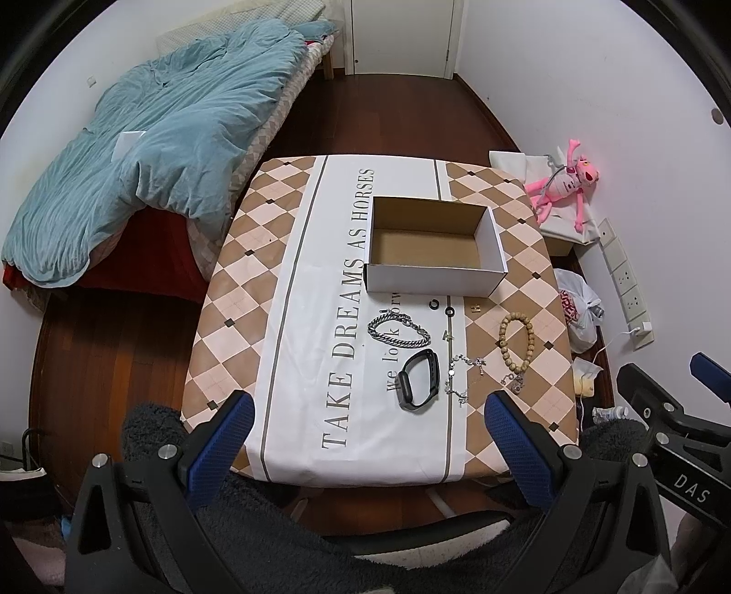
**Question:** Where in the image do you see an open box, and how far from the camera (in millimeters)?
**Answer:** column 434, row 242, 424 millimetres

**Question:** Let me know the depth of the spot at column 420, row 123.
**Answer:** 1373 millimetres.

